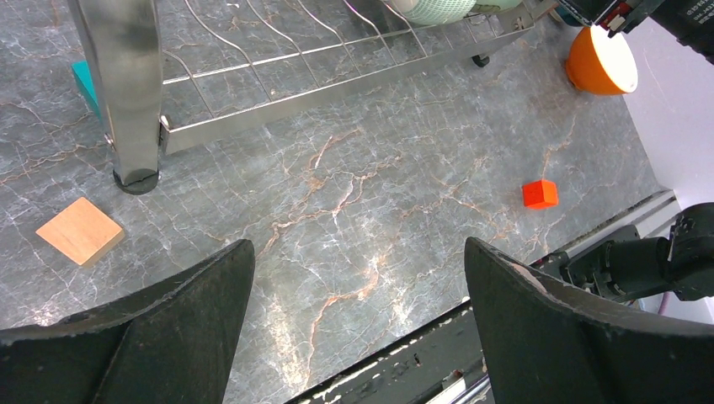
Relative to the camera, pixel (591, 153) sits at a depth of 51.7 centimeters.
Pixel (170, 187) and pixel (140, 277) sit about 5.7 centimeters from each other.
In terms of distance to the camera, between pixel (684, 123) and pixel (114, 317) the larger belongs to pixel (684, 123).
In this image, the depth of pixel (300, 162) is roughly 27.7 centimeters.
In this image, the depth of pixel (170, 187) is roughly 22.7 centimeters.
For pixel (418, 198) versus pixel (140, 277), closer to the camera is pixel (140, 277).
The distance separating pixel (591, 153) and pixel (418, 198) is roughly 34.2 centimeters.
